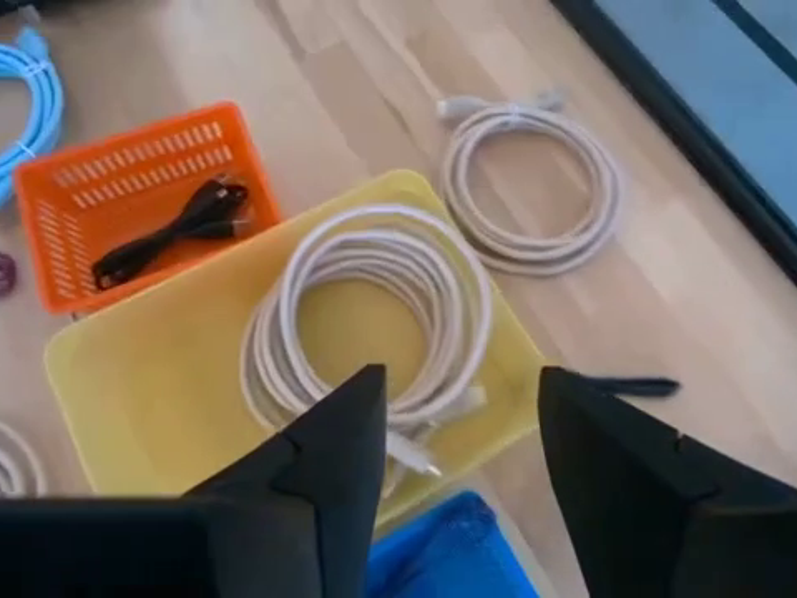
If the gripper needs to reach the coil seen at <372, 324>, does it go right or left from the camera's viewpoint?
left
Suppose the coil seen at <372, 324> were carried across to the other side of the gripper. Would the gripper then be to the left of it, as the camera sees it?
yes
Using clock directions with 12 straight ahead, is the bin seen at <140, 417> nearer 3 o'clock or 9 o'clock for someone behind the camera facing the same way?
9 o'clock
